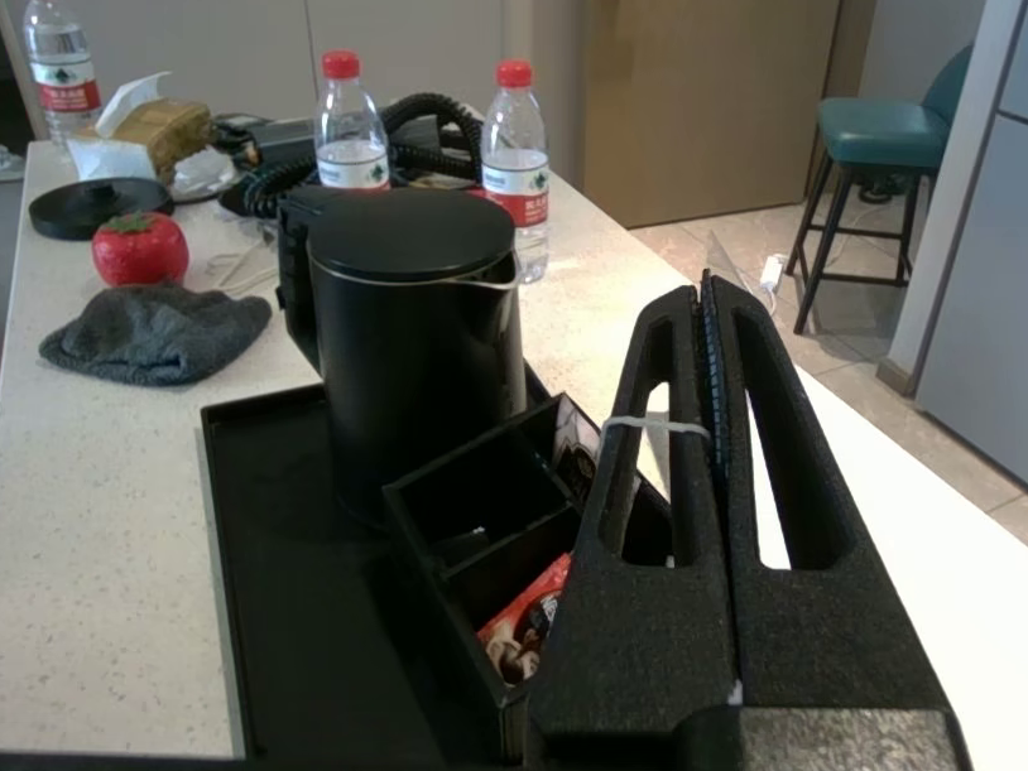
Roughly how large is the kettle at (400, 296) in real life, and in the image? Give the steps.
True size ≈ 17.2 cm
Endpoints: (394, 190), (411, 471)
Size in the image = √((411 − 394)² + (471 − 190)²) = 282 px
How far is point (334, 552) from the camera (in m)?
0.499
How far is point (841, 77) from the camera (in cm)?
304.6
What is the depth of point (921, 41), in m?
3.280
